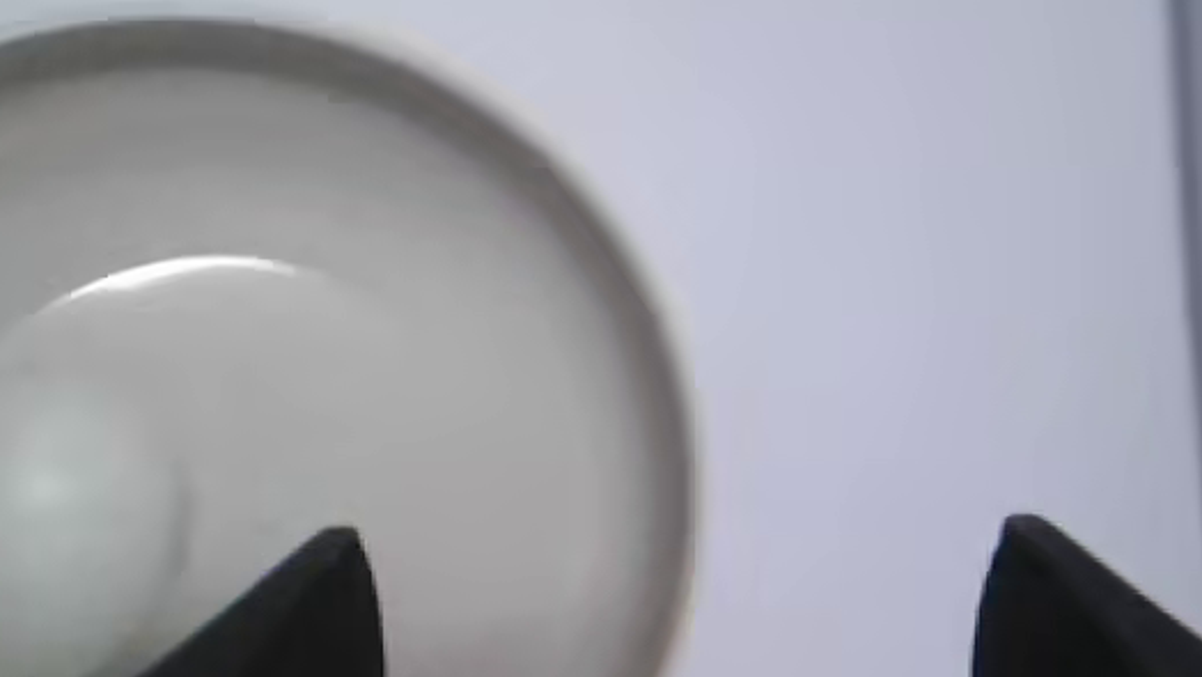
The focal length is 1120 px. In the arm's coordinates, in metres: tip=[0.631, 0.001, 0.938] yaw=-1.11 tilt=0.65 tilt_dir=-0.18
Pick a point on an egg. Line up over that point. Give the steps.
Egg: at (76, 499)
Where the gripper would land: (407, 544)
Error right in the picture ≈ -0.066 m
Error up in the picture ≈ 0.011 m
Picture right, in the arm's axes = (cos(yaw), sin(yaw)) = (cos(-1.11), sin(-1.11)) = (0.445, -0.896)
Picture up, in the arm's axes = (-sin(yaw), cos(yaw)) = (0.896, 0.445)
Move = error right × picture right + error up × picture up = -0.066 × (0.445, -0.896) + 0.011 × (0.896, 0.445) = (-0.020, 0.064) m
Target = tip + move = (0.631, 0.001) + (-0.020, 0.064) = (0.611, 0.065) m
Length of the move = √((-0.020)² + 0.064²) = 0.067 m
Lined up before moving (within 0.02 m)? 0.067 ≥ 0.02, so no
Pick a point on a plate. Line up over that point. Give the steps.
Plate: at (370, 310)
Where the gripper would land: (407, 544)
Error right in the picture ≈ -0.009 m
Error up in the picture ≈ 0.052 m
Picture right, in the arm's axes = (cos(yaw), sin(yaw)) = (cos(-1.11), sin(-1.11)) = (0.445, -0.896)
Picture up, in the arm's axes = (-sin(yaw), cos(yaw)) = (0.896, 0.445)
Move = error right × picture right + error up × picture up = -0.009 × (0.445, -0.896) + 0.052 × (0.896, 0.445) = (0.043, 0.031) m
Target = tip + move = (0.631, 0.001) + (0.043, 0.031) = (0.674, 0.032) m
Length of the move = √(0.043² + 0.031²) = 0.053 m
Lined up before moving (within 0.02 m)? 0.053 ≥ 0.02, so no
